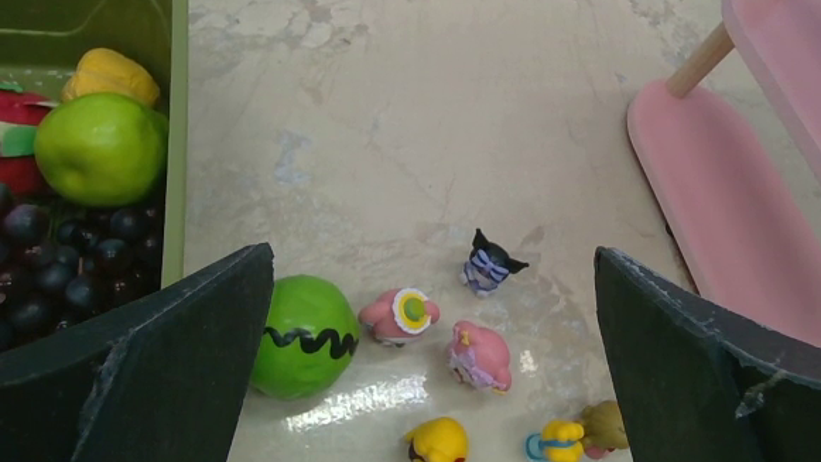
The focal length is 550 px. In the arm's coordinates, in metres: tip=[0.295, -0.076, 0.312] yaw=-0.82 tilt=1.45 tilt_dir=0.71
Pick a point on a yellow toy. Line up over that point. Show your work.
Yellow toy: pixel (438, 442)
Going straight down, the gripper lands at: (320, 434)
Offset right in the picture ≈ 0.072 m
Offset up in the picture ≈ -0.010 m
Picture right, in the arm's axes = (cos(yaw), sin(yaw)) = (cos(-0.82), sin(-0.82)) = (0.682, -0.731)
Picture up, in the arm's axes = (-sin(yaw), cos(yaw)) = (0.731, 0.682)
Move = offset right · picture right + offset up · picture up = 0.072 · (0.682, -0.731) + (-0.010) · (0.731, 0.682) = (0.042, -0.059) m
Goal = tip + move = (0.295, -0.076) + (0.042, -0.059) = (0.337, -0.135) m
Distance to move = √(0.042² + (-0.059)²) = 0.072 m
Lined up already (within 0.02 m)? 0.072 ≥ 0.02, so no
